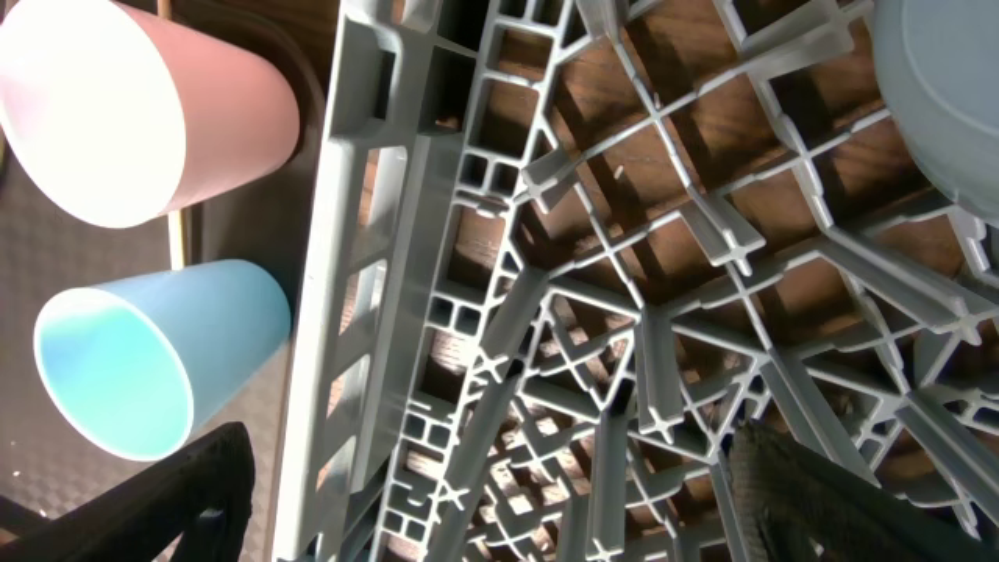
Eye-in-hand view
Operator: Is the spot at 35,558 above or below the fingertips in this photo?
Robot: Below.
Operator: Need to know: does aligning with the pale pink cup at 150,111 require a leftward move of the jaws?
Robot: Yes.
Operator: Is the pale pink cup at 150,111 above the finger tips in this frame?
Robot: Yes.
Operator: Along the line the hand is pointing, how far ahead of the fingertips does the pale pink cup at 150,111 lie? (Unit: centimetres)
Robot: ~10.1 centimetres.
